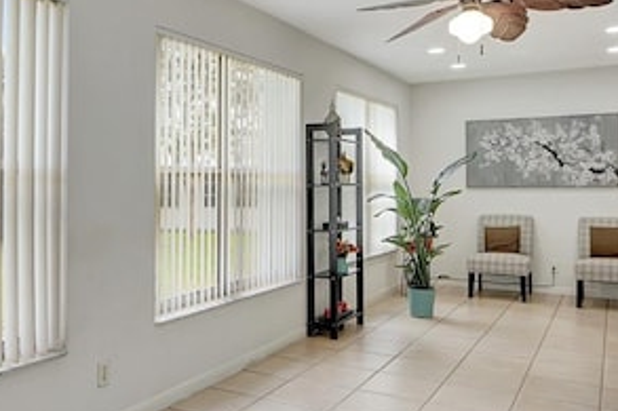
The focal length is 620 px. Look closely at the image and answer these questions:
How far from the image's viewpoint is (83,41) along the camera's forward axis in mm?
2870

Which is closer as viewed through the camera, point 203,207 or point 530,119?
point 203,207

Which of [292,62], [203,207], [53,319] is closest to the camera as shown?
[53,319]

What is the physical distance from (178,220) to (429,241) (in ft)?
10.4

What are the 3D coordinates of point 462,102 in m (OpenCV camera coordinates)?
(1.79, -1.24, 7.78)

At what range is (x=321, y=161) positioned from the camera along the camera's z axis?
5.44 metres

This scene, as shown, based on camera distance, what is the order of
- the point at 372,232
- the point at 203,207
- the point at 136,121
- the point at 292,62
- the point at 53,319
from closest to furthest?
the point at 53,319, the point at 136,121, the point at 203,207, the point at 292,62, the point at 372,232

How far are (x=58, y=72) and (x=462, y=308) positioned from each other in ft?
16.2

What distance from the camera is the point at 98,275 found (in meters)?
2.99

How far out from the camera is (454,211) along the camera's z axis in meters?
7.83

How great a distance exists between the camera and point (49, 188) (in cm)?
267

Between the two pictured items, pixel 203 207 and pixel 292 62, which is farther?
pixel 292 62

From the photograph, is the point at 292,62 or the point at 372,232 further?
the point at 372,232

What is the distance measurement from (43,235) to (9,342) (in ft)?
1.57

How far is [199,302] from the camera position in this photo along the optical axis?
3.91 m

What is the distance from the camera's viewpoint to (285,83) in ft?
16.1

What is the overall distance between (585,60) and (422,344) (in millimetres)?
3466

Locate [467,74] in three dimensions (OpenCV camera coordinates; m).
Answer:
(1.74, -1.49, 7.39)

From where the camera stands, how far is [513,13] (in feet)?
11.8

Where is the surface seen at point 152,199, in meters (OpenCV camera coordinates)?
(-0.88, -0.04, 3.38)

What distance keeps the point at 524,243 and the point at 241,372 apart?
4.22 m

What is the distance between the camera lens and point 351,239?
6.54 meters

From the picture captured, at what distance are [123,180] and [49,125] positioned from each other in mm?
579
